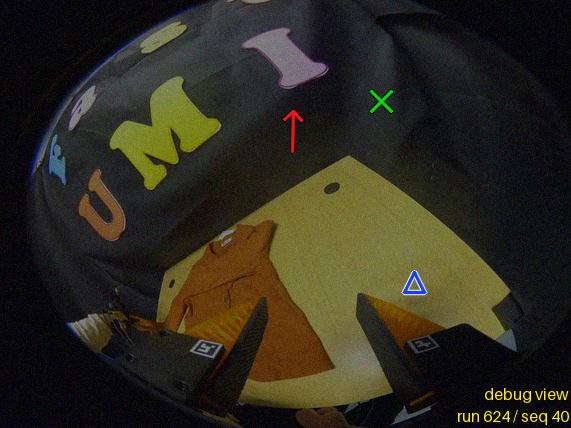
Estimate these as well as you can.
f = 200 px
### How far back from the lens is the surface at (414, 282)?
0.257 metres

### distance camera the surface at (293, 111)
0.522 metres

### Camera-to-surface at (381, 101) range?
0.493 metres

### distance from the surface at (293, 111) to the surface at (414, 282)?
0.602 metres

